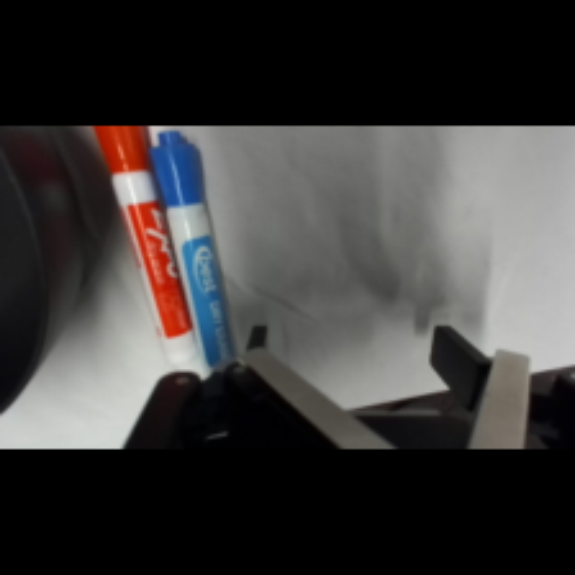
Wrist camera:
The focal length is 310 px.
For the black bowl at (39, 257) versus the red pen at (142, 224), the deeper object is the red pen.
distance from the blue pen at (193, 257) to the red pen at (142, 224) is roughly 25 millimetres
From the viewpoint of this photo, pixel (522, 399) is 87 millimetres away.
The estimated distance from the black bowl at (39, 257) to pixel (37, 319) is 72 millimetres.
